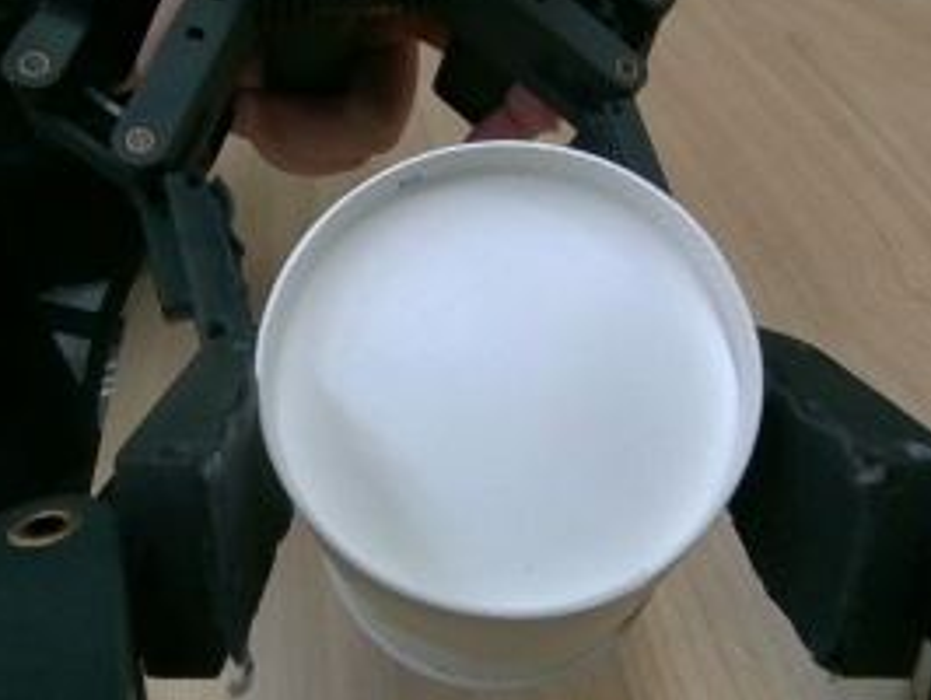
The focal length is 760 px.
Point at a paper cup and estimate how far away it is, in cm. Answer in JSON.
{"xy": [509, 351], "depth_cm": 8.1}
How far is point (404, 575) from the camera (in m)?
0.073
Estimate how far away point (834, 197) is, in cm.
28.3
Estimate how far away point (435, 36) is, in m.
0.185
